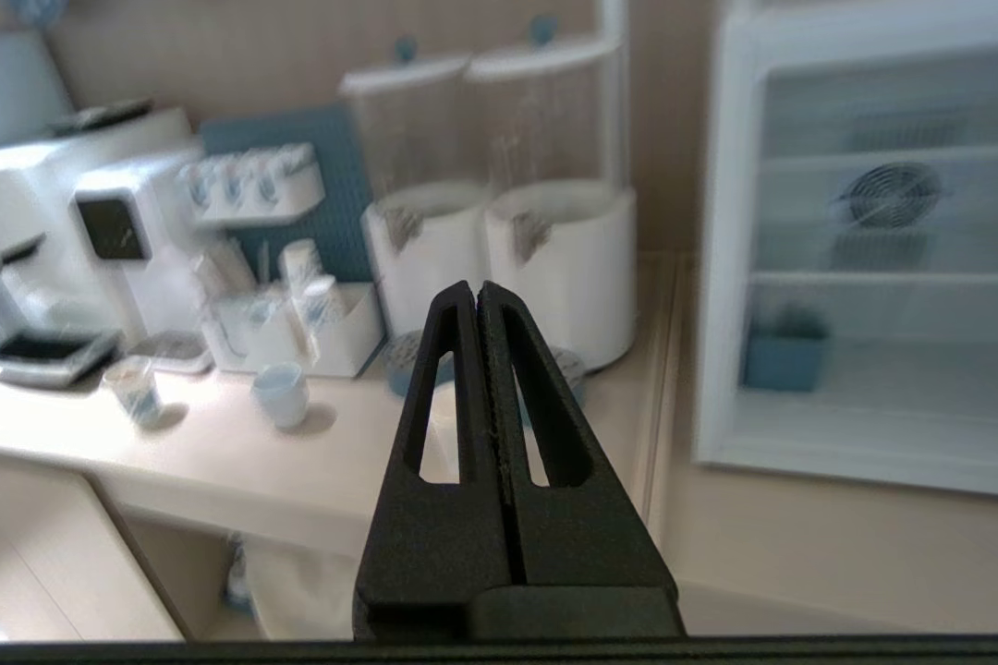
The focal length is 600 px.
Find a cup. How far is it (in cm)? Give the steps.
Pixel: (278, 386)
Endpoints: (273, 365), (288, 429)
Size in the image = √((288 − 273)² + (429 − 365)²) = 66 px
Actual size ≈ 9.9 cm
Depth = focal length × actual size ÷ size in the image = 600 × 9.9 ÷ 66 = 90.0 cm
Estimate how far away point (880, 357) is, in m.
0.713
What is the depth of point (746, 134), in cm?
50.4
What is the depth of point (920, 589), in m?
0.532
